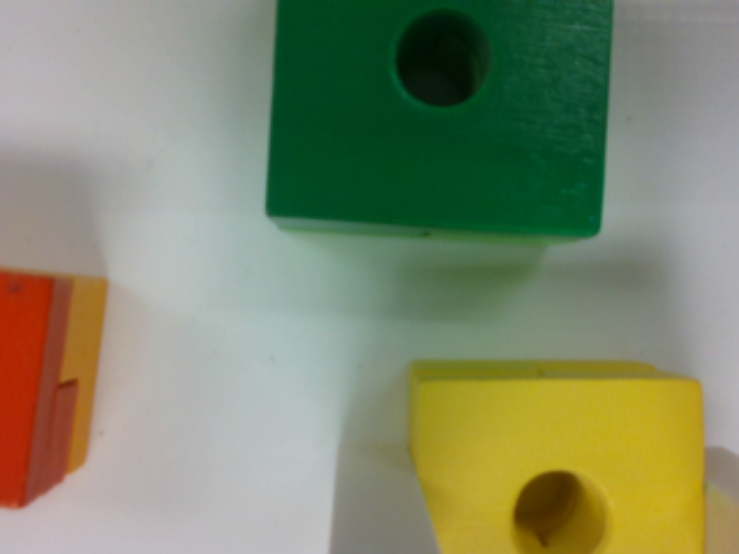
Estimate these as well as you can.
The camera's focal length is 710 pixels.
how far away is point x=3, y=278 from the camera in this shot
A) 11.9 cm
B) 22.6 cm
A
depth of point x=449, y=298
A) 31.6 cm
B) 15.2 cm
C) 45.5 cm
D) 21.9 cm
B
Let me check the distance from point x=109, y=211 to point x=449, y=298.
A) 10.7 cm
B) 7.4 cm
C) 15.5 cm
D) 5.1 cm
B
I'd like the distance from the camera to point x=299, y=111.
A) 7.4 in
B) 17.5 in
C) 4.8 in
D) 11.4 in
C
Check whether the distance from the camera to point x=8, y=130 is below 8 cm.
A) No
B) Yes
A
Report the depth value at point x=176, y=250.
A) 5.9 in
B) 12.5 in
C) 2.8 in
A
